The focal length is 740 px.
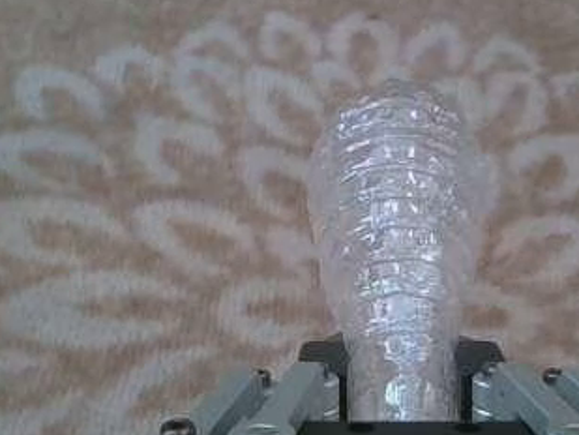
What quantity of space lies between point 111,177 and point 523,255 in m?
0.18

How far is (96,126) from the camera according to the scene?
1.168 feet

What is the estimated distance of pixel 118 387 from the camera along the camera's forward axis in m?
0.26

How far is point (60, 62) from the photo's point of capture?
1.281ft

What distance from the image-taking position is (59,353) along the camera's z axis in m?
0.27

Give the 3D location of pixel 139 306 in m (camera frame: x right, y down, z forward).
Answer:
(-0.056, 0.033, 0.284)

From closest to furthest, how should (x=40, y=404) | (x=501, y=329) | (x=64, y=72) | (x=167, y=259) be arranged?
(x=40, y=404), (x=501, y=329), (x=167, y=259), (x=64, y=72)

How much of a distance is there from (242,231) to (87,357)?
80 mm

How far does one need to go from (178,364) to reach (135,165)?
108mm

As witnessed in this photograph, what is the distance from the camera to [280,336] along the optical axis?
0.28 metres

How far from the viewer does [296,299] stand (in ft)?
0.94

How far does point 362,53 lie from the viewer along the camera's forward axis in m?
0.41

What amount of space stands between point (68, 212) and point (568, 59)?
284 millimetres

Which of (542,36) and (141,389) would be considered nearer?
(141,389)

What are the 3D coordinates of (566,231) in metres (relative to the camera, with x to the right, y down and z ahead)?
(0.123, 0.006, 0.315)

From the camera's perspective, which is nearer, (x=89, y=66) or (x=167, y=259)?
(x=167, y=259)

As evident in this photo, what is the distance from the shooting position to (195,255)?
11.89 inches
